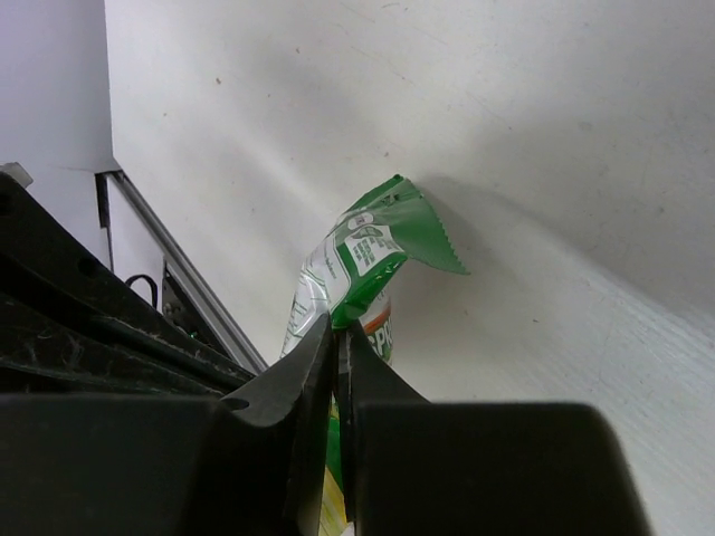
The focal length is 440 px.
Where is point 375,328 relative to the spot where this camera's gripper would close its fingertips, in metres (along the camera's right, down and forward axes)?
(0.013, 0.002, 0.003)

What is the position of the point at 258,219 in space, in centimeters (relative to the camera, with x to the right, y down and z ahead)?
(-8.1, -4.5, 35.8)

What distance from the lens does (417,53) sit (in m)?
0.209

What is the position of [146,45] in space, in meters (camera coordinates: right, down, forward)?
(-0.210, -0.229, 0.431)

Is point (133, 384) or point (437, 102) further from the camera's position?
point (437, 102)

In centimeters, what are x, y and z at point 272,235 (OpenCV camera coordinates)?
(-6.9, -3.2, 35.0)

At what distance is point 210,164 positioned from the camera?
396 mm

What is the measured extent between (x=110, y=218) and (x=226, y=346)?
1.171 ft

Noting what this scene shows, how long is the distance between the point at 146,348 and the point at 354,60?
7.19 inches

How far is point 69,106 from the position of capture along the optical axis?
0.553m

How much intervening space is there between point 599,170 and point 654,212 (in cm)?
2.5

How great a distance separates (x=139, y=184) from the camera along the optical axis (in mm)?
553

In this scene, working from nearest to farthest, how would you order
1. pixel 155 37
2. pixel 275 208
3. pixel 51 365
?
pixel 51 365 → pixel 275 208 → pixel 155 37

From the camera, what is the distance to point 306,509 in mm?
70

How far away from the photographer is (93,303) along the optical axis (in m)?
0.153

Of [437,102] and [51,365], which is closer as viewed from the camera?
[51,365]

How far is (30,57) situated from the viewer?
0.497 metres

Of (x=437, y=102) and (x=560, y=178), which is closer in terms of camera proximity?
(x=560, y=178)

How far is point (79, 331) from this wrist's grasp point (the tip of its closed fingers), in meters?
0.090

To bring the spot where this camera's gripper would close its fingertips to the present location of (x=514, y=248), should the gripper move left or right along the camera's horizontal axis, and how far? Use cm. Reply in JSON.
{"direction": "right", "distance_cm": 7.8}

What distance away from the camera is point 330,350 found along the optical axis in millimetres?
112

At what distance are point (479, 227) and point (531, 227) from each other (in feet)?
0.084

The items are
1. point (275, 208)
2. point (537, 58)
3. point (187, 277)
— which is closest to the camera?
point (537, 58)

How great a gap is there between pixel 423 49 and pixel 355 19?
50mm

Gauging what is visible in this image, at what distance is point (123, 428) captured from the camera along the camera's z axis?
3.3cm

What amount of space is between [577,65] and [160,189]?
0.461 metres

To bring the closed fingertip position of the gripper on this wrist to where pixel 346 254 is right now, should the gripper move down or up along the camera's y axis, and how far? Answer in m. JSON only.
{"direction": "up", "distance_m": 0.023}
